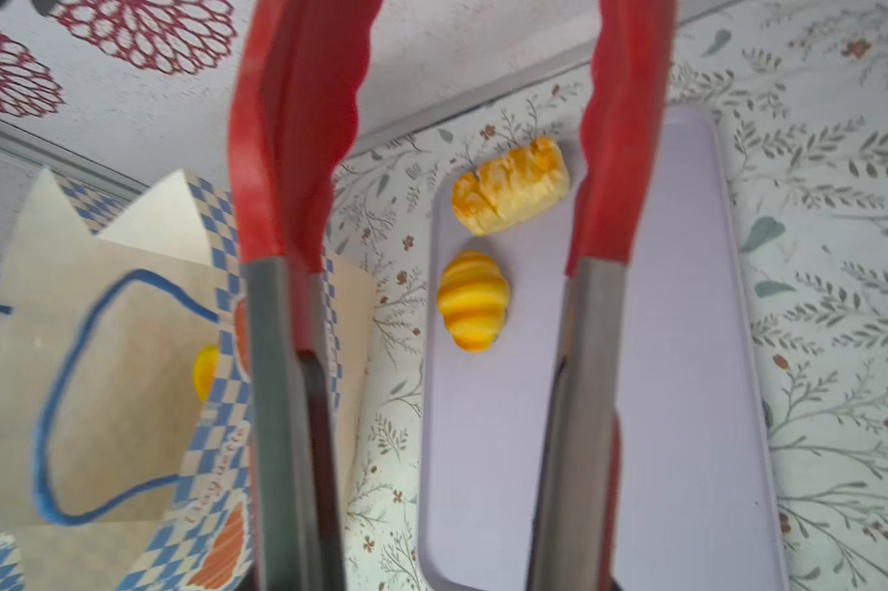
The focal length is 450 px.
Which vertical direction in image space decreases the gripper's distance from the lilac tray at [700, 572]?
(A) up
(B) down
B
Considering only the image, should the lilac tray at [700, 572] be slid left or right to align with the gripper?
(A) left
(B) right
A
Considering only the image's vertical axis, to reach the glossy yellow roll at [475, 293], which way does the lilac tray at [700, 572] need to move?
(A) down
(B) up
B
From the camera's view, does the glossy yellow roll sit left or right of the gripper?
(A) left
(B) right
B
